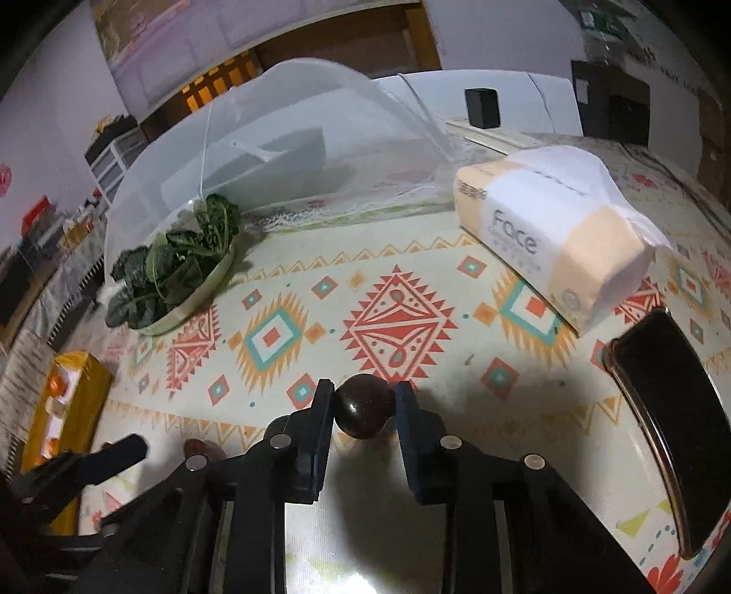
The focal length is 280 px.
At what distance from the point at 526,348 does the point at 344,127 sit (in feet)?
0.857

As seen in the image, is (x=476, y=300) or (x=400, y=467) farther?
(x=476, y=300)

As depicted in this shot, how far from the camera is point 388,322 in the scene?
0.591 feet

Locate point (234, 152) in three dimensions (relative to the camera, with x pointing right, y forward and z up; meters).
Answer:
(-0.156, 0.279, 0.201)

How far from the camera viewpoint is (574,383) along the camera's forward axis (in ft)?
0.384

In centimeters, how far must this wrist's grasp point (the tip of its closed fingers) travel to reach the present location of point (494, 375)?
7.1

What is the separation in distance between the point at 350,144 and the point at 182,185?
337 mm

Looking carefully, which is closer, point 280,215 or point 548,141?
point 280,215

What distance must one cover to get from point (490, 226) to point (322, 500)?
19.5 centimetres

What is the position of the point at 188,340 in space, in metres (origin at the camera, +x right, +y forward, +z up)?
(-0.161, 0.227, -0.023)

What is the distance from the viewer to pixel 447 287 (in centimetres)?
18.5

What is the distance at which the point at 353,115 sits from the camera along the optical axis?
23.4 centimetres

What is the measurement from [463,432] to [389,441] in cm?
3.7

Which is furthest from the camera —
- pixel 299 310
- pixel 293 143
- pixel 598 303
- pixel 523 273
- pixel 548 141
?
pixel 548 141

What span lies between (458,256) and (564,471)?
6.44 inches

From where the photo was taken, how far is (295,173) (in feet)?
0.857

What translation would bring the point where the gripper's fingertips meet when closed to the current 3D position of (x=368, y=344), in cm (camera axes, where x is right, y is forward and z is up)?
(0.3, 4.4, 1.9)

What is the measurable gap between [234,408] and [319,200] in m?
0.216

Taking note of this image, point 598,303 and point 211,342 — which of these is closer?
point 598,303

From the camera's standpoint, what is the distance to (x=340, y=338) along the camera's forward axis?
0.182 metres

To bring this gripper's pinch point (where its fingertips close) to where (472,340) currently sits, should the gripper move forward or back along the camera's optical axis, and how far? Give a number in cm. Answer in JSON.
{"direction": "forward", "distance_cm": 2.5}

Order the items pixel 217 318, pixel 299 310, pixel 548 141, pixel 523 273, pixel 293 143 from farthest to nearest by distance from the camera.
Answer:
pixel 548 141 > pixel 293 143 > pixel 217 318 > pixel 299 310 > pixel 523 273

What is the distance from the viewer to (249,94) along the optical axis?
0.275 meters

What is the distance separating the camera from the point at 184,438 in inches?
6.27

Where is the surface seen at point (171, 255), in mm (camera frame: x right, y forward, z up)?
(-181, 220, 58)

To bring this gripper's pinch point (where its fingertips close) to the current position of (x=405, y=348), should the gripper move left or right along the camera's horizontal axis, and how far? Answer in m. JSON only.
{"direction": "right", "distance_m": 0.025}

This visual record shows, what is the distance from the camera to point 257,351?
7.67 inches
